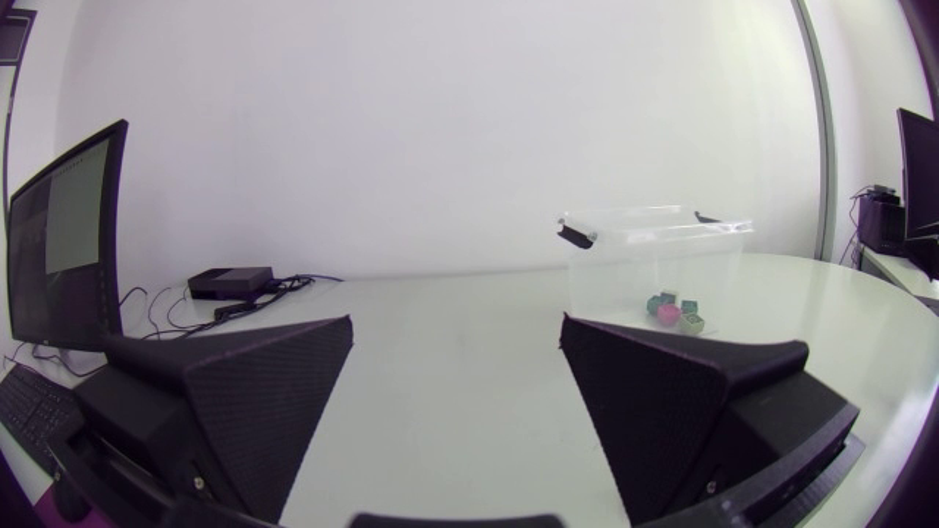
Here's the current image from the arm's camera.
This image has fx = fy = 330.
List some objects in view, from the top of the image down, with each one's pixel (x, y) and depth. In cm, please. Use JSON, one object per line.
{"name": "clear plastic box", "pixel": [624, 258], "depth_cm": 33.9}
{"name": "pink round object", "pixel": [669, 314], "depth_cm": 37.9}
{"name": "teal cube", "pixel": [690, 323], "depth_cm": 38.7}

